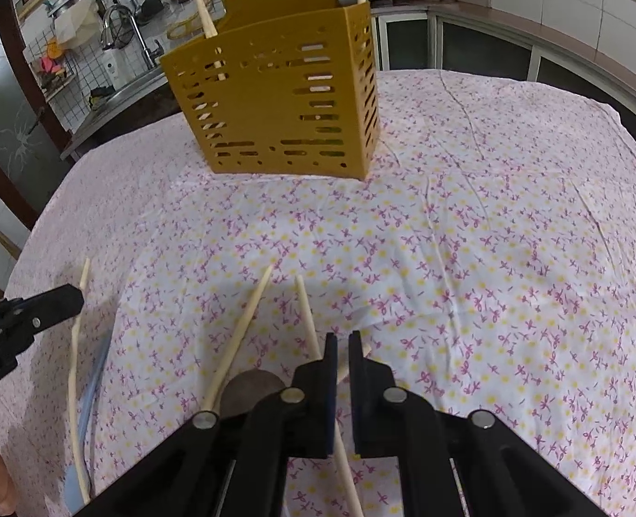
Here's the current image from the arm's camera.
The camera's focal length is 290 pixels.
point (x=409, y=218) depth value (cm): 18.0
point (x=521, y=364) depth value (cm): 11.4
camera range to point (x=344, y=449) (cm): 11.5
